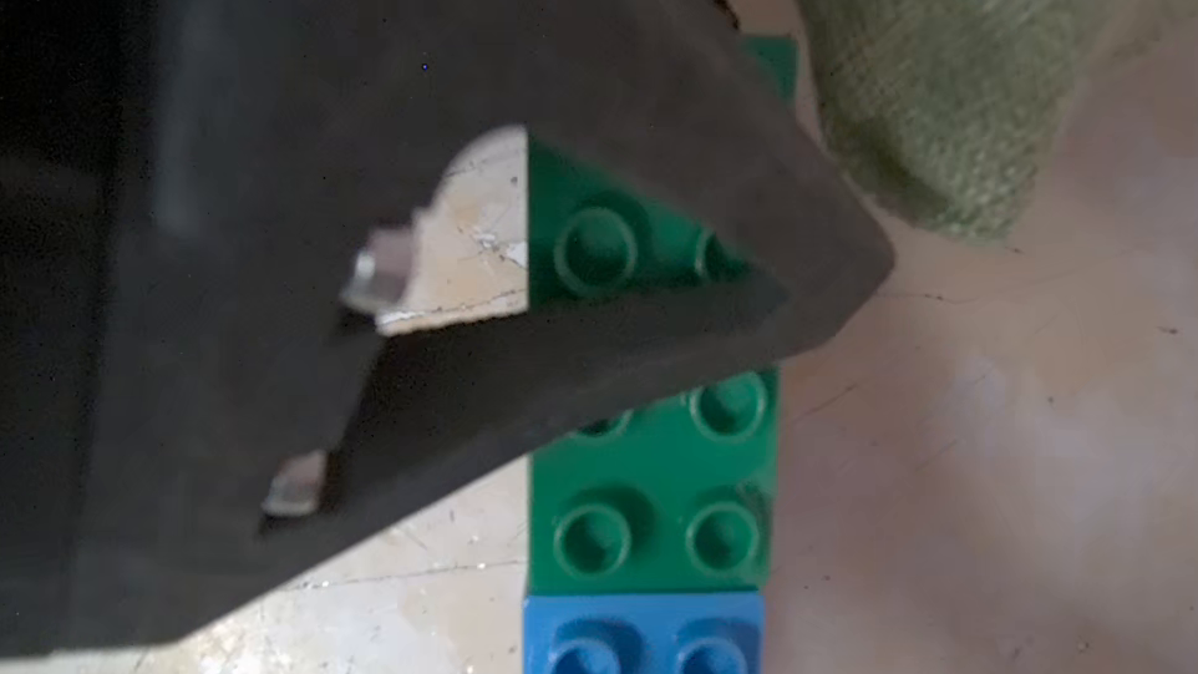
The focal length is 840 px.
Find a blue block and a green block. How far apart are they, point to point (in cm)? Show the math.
Blue block: pixel (640, 655), depth: about 10.9 cm
Green block: pixel (649, 490), depth: about 10.9 cm
Difference in the image plane: about 2.0 cm
Depth difference = 10.9 - 10.9 = 0.0 cm
Distance = sqrt(difference in the image plane^2 + depth difference^2) = sqrt(2.0^2 + 0.0^2) = 2.0 cm
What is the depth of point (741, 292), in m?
0.09
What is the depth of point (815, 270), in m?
0.09
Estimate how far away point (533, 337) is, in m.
0.08
